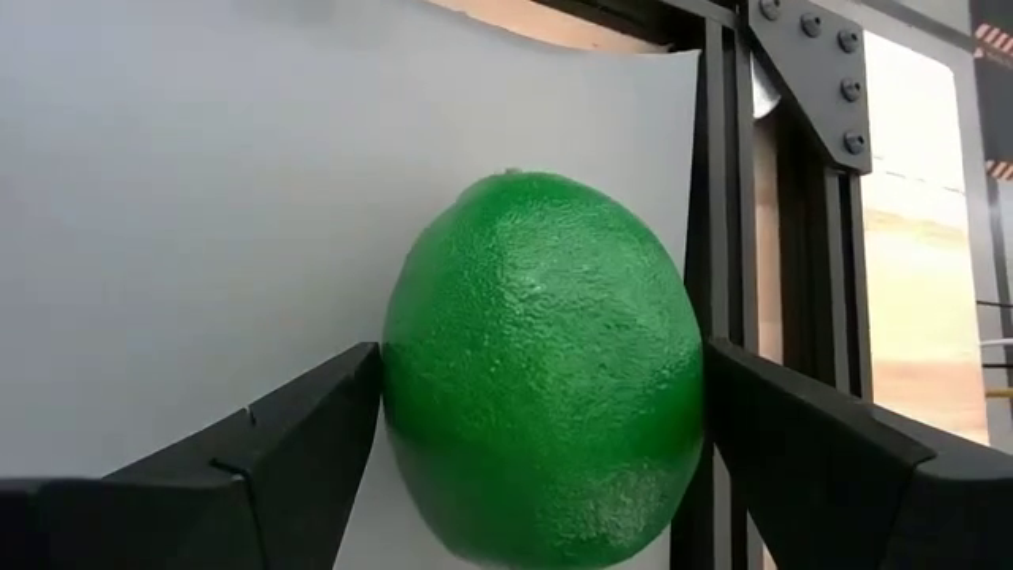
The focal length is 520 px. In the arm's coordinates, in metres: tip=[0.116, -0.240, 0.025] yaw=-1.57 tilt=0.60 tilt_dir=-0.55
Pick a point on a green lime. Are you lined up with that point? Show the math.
Green lime: pixel (538, 372)
Spot straight below the gripper: (554, 366)
Offset right in the picture ≈ -0.012 m
Offset up in the picture ≈ 0.000 m
Picture right, in the arm's axes = (cos(yaw), sin(yaw)) = (cos(-1.57), sin(-1.57)) = (0.001, -1.000)
Picture up, in the arm's axes = (-sin(yaw), cos(yaw)) = (1.000, 0.001)
Move = offset right × picture right + offset up × picture up = -0.012 × (0.001, -1.000) + 0.000 × (1.000, 0.001) = (0.000, 0.012) m
New position = tip + move = (0.116, -0.240) + (0.000, 0.012) = (0.116, -0.228) m
Length of the move = √(0.000² + 0.012²) = 0.012 m
Lined up (within 0.02 m)? 0.012 < 0.02, so yes
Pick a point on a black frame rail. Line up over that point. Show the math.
Black frame rail: pixel (793, 238)
Spot straight below the gripper: (554, 366)
Offset right in the picture ≈ 0.132 m
Offset up in the picture ≈ 0.049 m
Picture right, in the arm's axes = (cos(yaw), sin(yaw)) = (cos(-1.57), sin(-1.57)) = (0.001, -1.000)
Picture up, in the arm's axes = (-sin(yaw), cos(yaw)) = (1.000, 0.001)
Move = offset right × picture right + offset up × picture up = 0.132 × (0.001, -1.000) + 0.049 × (1.000, 0.001) = (0.049, -0.132) m
New position = tip + move = (0.116, -0.240) + (0.049, -0.132) = (0.165, -0.372) m
Length of the move = √(0.049² + (-0.132)²) = 0.141 m
Lined up before the move (within 0.02 m)? 0.141 ≥ 0.02, so no
